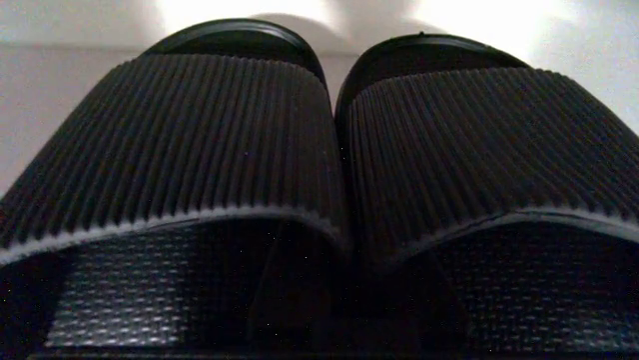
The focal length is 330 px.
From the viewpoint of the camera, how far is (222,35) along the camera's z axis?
0.479ft

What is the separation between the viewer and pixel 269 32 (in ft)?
0.49

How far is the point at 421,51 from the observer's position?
0.482ft

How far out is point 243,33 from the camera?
0.486ft

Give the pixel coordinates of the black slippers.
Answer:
[319, 180]

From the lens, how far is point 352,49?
9.77 inches
